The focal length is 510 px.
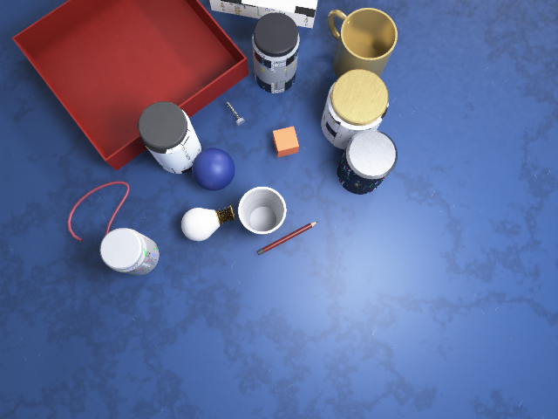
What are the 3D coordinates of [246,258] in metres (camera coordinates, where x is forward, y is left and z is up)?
(0.799, 0.052, -0.078)

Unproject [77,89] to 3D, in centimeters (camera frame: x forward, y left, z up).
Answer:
(84.4, 33.6, 20.0)

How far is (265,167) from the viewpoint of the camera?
2.714ft

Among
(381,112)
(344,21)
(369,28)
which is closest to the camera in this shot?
(381,112)

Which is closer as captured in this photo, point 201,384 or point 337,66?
point 201,384

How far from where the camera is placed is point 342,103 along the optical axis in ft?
2.361

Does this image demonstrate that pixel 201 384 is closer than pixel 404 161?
Yes

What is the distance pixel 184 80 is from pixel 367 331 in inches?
19.87

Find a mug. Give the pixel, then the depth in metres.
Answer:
(363, 40), 0.859 metres

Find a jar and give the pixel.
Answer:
(169, 136)

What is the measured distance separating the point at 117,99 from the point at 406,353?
620 millimetres

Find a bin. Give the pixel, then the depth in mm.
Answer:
(130, 64), 854 mm

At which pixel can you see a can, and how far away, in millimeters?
(366, 161), 717 millimeters

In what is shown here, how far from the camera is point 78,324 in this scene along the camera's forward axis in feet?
2.550

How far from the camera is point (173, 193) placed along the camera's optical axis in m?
0.817

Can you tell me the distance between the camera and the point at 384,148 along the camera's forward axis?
72.1cm

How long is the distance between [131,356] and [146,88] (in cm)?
43.2

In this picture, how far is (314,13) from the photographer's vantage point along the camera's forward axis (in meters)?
0.837

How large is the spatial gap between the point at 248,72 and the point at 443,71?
1.090 ft

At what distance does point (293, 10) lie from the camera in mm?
838

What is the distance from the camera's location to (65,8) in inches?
32.37
